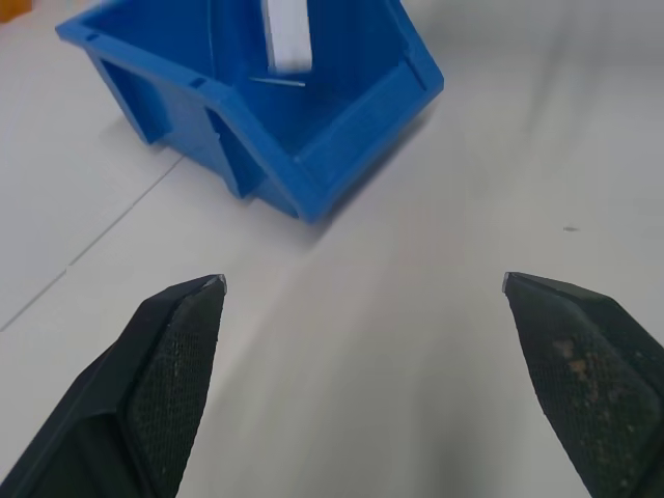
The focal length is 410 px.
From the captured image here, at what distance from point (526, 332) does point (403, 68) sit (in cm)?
16.6

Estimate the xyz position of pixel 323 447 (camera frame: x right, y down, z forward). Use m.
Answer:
(-0.003, 0.076, 0.157)

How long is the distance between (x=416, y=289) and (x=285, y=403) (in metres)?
0.077

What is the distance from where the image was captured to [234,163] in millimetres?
210

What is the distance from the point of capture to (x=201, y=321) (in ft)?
0.282

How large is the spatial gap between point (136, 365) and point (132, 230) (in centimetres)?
20.1

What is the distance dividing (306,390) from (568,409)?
0.376 ft

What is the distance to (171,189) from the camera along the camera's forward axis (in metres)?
0.255

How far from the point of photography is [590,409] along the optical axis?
0.228ft

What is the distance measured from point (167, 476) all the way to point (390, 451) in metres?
0.103

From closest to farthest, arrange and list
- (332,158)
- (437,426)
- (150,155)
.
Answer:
(437,426) → (332,158) → (150,155)

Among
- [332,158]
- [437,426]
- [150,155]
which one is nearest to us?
[437,426]

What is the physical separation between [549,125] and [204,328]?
0.236 meters

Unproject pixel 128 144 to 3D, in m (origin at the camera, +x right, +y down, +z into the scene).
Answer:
(-0.145, -0.076, 0.289)

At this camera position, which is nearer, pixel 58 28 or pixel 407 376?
pixel 407 376

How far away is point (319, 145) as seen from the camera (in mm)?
191

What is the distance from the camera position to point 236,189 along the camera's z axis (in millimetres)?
221

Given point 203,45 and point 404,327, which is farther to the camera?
point 203,45

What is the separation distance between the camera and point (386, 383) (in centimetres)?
16.7

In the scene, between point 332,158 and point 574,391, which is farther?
point 332,158

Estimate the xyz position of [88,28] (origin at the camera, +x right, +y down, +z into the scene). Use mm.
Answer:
(-134, -122, 222)

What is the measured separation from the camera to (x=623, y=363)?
0.205ft

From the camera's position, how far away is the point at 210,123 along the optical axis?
18.6cm
